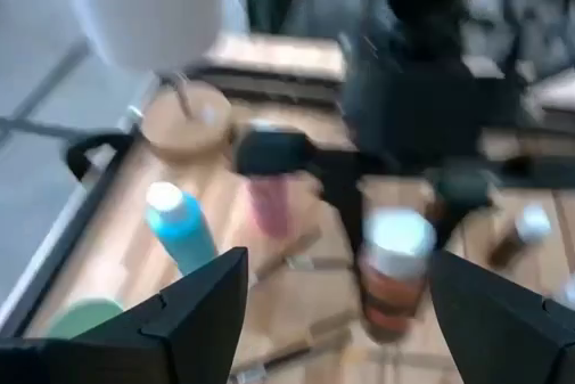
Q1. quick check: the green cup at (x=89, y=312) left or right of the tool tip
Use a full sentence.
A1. To grasp the green cup at (x=89, y=312), the jaws have to slide left.

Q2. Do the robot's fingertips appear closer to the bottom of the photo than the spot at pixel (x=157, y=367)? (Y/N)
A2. N.

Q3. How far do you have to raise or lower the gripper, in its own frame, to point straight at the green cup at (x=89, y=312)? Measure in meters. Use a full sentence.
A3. The TCP, moving up or down in the tool frame to center on the green cup at (x=89, y=312), needs to go 0.151 m down.

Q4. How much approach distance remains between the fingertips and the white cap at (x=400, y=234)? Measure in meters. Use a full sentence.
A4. For the fingertips to be even with the white cap at (x=400, y=234), the arm must advance 0.060 m.

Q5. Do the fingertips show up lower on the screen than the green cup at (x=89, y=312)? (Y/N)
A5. N.

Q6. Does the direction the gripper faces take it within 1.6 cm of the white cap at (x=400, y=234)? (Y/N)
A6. N

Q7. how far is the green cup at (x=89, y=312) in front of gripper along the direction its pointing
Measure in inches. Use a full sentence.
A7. The gripper's remaining advance to be level with the green cup at (x=89, y=312) is 7.4 in.

